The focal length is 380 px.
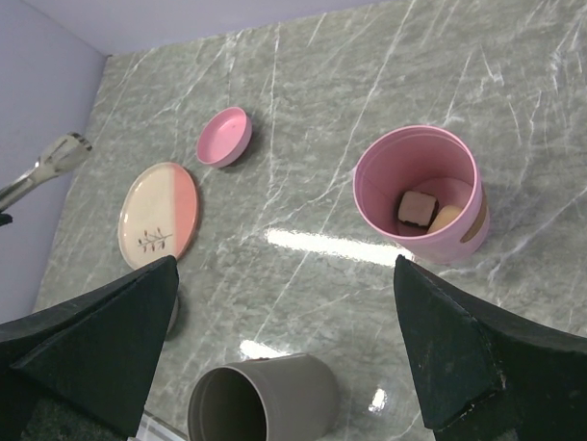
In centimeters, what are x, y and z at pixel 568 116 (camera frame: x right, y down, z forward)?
(30.4, -11.5, 41.0)

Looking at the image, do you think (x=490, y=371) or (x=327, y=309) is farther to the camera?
(x=327, y=309)

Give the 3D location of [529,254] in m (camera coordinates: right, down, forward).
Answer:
(0.253, 0.037, 0.401)

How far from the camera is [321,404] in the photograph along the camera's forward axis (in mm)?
433

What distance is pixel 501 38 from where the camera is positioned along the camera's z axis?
465 mm

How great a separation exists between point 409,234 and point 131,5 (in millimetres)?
702

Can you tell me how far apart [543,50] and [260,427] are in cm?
56.2

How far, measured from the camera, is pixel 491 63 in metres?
0.465

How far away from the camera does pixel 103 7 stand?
0.773 m

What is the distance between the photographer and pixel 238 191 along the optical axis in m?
0.631

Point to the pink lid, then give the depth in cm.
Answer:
(222, 137), 67.0 cm

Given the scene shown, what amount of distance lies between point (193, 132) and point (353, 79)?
1.063 feet

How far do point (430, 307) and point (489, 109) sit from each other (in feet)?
1.415

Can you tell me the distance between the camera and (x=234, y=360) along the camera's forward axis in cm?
56.3

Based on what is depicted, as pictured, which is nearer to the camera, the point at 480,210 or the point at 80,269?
the point at 480,210

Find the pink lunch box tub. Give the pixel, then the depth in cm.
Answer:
(391, 168), 39.8 cm

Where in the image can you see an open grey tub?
(261, 409)

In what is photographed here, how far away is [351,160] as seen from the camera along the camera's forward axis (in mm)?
535

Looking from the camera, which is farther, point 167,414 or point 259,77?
point 259,77

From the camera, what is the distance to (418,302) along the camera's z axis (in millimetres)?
118
